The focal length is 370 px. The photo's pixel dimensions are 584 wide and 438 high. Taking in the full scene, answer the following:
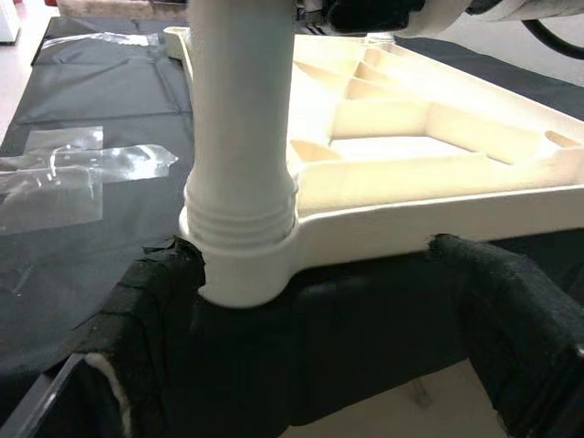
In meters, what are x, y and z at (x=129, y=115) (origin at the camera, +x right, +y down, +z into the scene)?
(-0.164, -0.098, 0.364)

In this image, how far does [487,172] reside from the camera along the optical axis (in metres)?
0.241

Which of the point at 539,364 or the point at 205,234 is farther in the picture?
the point at 205,234

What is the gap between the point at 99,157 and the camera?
29.1 centimetres

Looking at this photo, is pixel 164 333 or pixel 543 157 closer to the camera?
pixel 164 333

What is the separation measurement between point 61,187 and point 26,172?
3.8cm

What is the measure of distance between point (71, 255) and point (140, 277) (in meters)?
0.153

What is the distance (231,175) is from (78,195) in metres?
0.151

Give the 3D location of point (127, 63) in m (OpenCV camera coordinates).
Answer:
(-0.230, -0.207, 0.503)

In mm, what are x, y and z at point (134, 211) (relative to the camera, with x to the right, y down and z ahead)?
(-104, -2, 238)

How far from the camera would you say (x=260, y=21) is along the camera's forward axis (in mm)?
126

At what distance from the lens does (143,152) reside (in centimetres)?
30.2

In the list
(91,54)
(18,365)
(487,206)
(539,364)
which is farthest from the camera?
(91,54)

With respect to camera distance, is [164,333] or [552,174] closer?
[164,333]

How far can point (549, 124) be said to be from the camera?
312mm

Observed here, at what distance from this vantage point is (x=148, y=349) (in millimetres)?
69

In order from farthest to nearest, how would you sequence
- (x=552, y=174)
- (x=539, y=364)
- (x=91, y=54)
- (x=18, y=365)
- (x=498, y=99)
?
(x=91, y=54) > (x=498, y=99) > (x=552, y=174) > (x=18, y=365) > (x=539, y=364)

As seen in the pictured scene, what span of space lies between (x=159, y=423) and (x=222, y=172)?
0.101m

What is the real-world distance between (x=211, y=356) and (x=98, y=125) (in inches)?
10.54

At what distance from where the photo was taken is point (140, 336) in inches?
2.60

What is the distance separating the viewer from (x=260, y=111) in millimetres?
144

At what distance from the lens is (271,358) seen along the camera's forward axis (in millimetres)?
185

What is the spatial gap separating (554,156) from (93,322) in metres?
0.290
